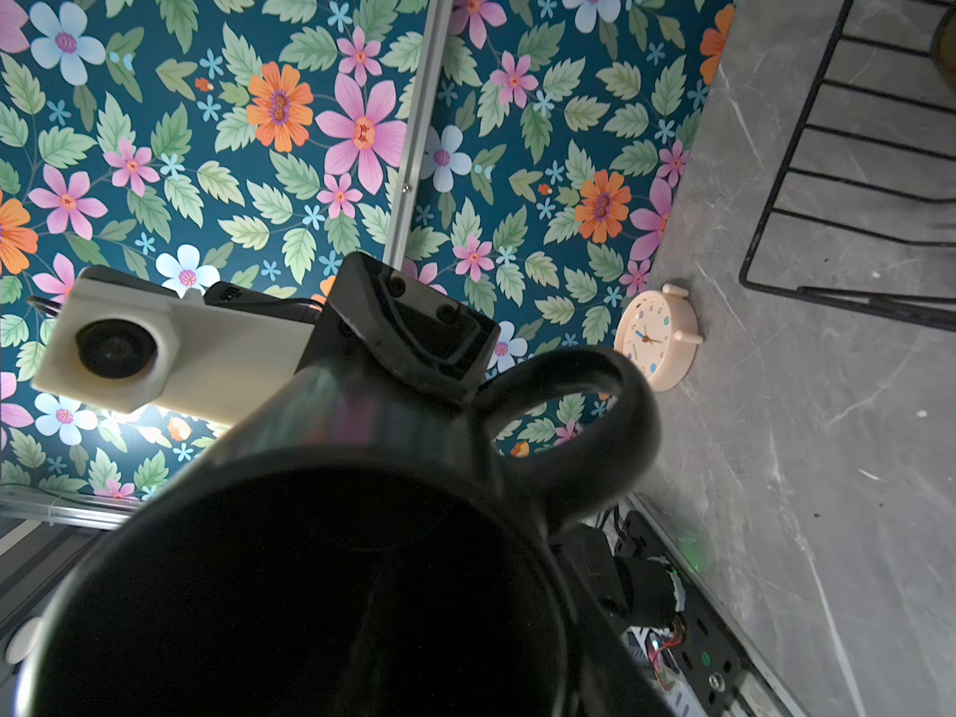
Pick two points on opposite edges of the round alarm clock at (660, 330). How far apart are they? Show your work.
Physical size ≈ 12.1 cm
Edge pixels: (632, 300), (692, 363)
Size in pixels = √((692 − 632)² + (363 − 300)²) = 87 px
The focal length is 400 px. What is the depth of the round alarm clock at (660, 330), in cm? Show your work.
Depth = focal length × physical size / size in pixels = 400 × 12.1 / 87 = 55.6 cm
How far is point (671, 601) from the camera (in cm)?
42.6
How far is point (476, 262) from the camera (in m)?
0.661
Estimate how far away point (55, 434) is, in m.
0.652
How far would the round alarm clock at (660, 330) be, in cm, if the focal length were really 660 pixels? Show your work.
Depth = focal length × physical size / size in pixels = 660 × 12.1 / 87 = 91.8 cm
